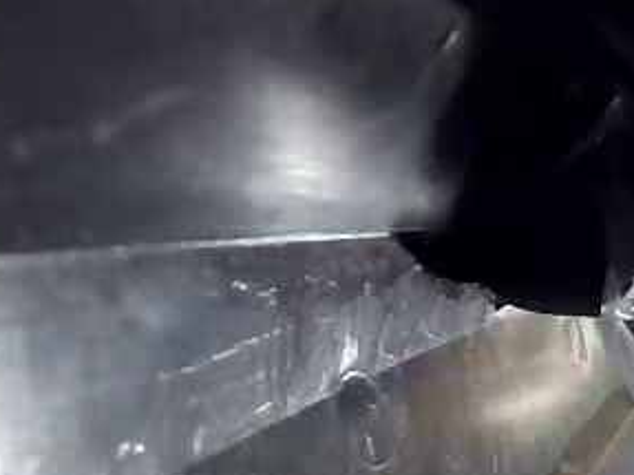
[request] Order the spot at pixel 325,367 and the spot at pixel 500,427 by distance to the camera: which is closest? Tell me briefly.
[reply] The spot at pixel 325,367 is closer.
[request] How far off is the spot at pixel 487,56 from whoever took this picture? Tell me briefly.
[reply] Somewhere near 3.3 in.
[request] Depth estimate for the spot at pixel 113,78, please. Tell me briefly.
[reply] The spot at pixel 113,78 sits about 2.8 in away.
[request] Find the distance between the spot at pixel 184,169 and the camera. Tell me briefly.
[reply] Roughly 3.2 in from the viewpoint.
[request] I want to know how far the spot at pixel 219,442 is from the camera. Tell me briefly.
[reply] Depth: 3.4 in.
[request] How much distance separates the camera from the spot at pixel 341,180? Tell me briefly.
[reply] I'd say 4.2 in.
